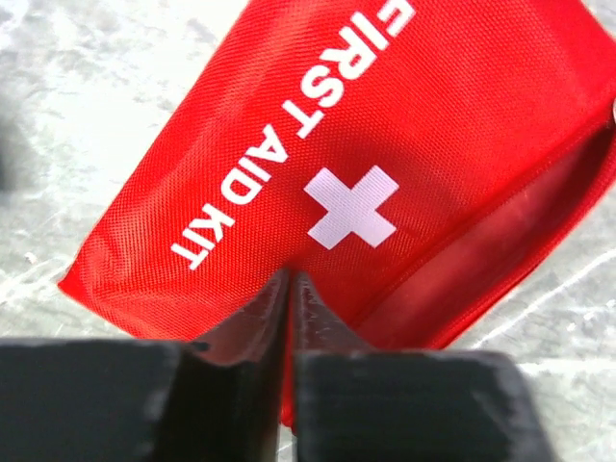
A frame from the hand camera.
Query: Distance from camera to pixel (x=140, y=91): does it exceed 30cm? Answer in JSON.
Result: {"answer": false}
